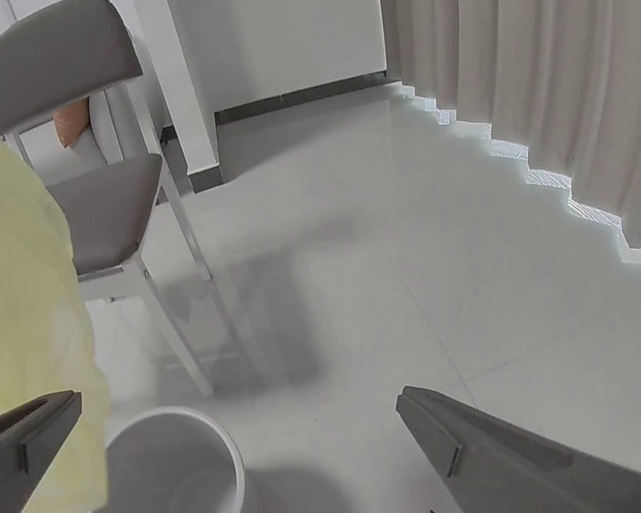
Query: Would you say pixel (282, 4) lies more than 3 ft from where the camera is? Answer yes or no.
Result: yes
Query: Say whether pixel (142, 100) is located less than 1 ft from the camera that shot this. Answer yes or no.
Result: no
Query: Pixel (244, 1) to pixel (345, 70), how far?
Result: 2 ft
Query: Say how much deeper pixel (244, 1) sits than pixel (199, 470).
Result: 3 ft
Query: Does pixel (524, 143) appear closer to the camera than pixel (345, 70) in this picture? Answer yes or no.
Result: yes
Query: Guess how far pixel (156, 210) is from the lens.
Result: 4 ft
